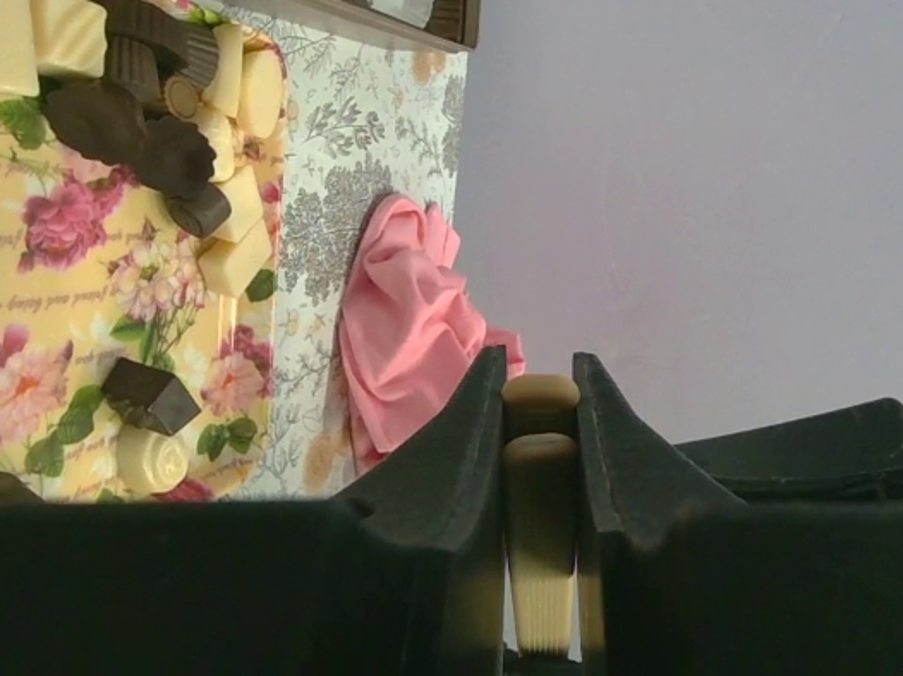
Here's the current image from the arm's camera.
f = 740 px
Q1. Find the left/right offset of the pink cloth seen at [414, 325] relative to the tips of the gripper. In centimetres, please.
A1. 8.8 left

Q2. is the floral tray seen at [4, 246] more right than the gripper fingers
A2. No

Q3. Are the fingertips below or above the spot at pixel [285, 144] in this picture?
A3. Below

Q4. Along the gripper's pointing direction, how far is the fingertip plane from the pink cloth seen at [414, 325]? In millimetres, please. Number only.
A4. 194

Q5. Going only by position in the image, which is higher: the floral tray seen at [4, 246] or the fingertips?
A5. The floral tray seen at [4, 246]

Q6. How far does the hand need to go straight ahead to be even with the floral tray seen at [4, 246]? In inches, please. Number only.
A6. 2.8

